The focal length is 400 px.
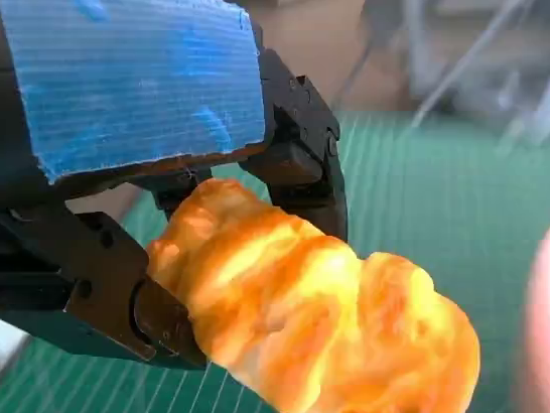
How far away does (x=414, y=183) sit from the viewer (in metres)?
0.284

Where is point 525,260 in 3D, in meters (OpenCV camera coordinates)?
(0.145, 0.031, 0.232)

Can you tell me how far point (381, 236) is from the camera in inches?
9.79

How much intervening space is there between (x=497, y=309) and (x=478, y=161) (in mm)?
132

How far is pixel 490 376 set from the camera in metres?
0.183

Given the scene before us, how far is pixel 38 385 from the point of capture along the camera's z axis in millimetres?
185

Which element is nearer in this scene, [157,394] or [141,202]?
[157,394]

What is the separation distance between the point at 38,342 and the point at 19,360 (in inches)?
0.44

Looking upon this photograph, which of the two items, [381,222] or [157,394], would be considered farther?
[381,222]

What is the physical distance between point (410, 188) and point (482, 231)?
5.4 centimetres

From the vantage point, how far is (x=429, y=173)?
0.959 ft

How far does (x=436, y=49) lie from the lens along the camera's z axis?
38.74 inches

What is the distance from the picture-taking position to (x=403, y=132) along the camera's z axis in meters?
0.332

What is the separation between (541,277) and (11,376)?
9.02 inches

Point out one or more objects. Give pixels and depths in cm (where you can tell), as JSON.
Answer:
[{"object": "bread", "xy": [314, 343]}, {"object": "mat", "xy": [415, 197], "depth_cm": 27.3}]

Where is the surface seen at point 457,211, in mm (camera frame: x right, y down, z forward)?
(120, 3, 263)

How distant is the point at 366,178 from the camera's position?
290mm
